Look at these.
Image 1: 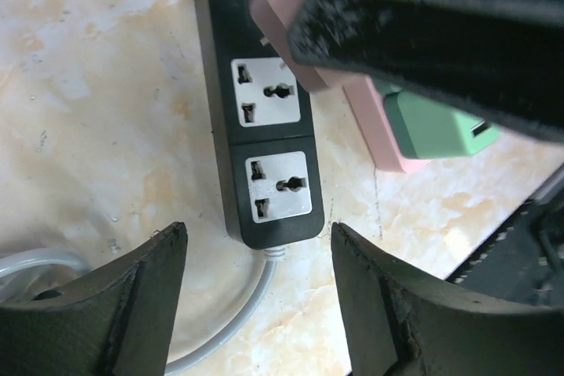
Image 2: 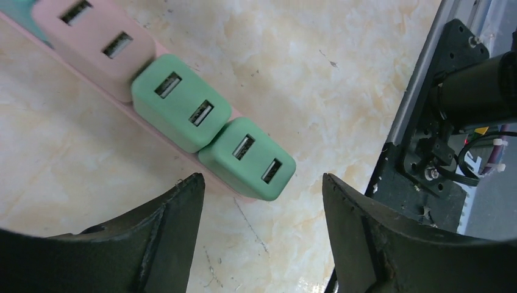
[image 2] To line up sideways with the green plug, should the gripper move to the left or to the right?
Left.
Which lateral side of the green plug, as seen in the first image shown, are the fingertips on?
Left.
